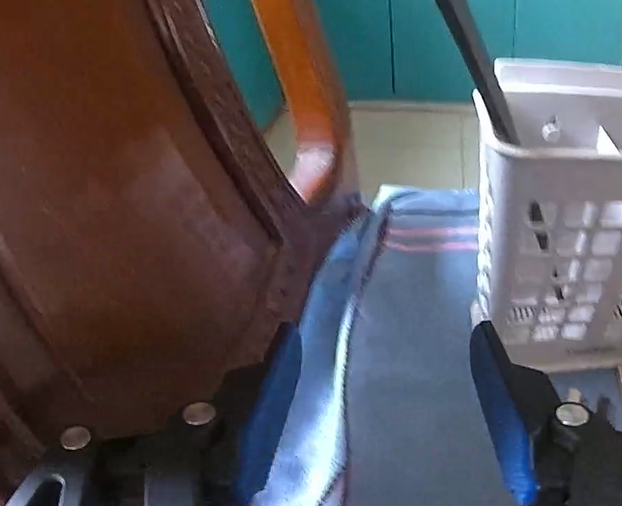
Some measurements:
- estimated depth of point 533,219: 0.167 meters
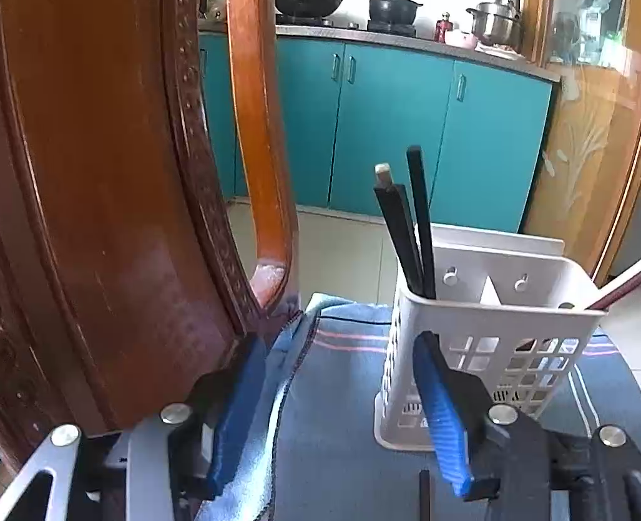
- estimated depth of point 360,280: 1.251 meters
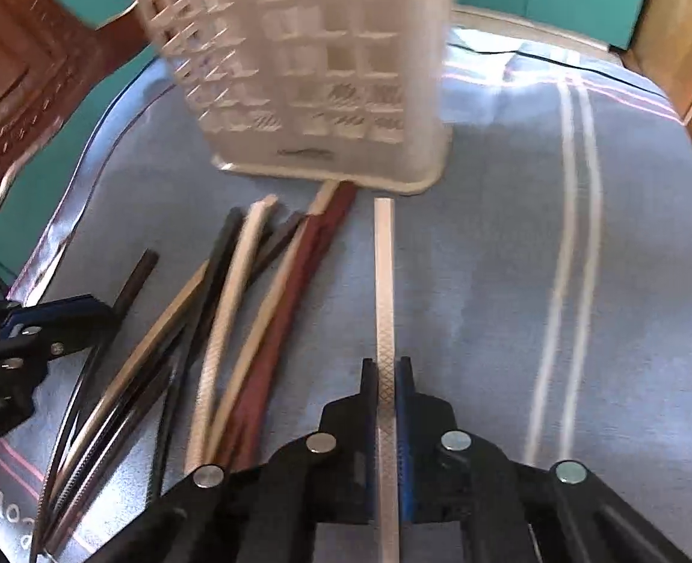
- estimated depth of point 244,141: 0.169 meters
